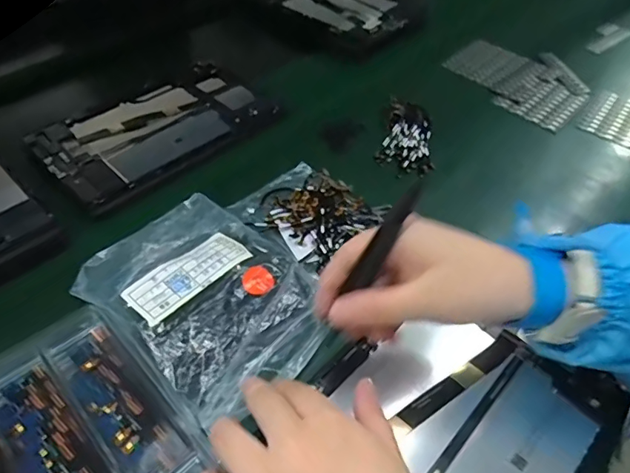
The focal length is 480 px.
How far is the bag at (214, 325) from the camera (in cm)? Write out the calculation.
Endpoints: (145, 225), (293, 377)
True size ~ 16.1 cm
Apparent size = sqrt((293 - 145)**2 + (377 - 225)**2) = 212 px
Depth = focal length * true size / apparent size = 480 * 16.1 / 212 = 36.5 cm
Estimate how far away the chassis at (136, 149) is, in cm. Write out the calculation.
Endpoints: (55, 179), (245, 85)
True size ~ 22.9 cm
Apparent size = sqrt((245 - 55)**2 + (179 - 85)**2) = 212 px
Depth = focal length * true size / apparent size = 480 * 22.9 / 212 = 51.8 cm
